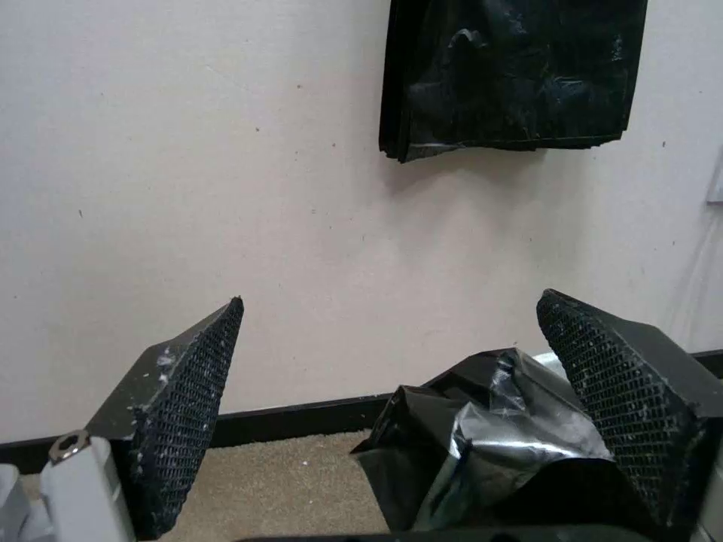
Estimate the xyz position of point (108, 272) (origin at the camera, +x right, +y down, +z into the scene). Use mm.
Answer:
(-390, -1, 559)

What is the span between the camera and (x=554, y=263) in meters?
0.644

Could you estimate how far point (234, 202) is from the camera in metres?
0.549

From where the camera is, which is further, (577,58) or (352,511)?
(352,511)

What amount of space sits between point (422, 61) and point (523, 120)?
0.150 meters

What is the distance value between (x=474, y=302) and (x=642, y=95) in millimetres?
347

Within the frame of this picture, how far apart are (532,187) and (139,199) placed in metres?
0.606

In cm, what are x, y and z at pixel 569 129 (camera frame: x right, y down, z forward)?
(27.3, -14.1, 47.6)

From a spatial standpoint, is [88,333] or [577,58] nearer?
[577,58]

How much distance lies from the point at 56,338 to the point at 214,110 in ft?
1.274

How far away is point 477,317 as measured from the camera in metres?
0.665

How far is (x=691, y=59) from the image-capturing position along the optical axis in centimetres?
53.6

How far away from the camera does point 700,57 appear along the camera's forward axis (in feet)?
1.762

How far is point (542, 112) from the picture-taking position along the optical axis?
0.475 meters

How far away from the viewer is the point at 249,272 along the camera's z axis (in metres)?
0.588

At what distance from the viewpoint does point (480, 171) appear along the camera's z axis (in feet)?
1.891
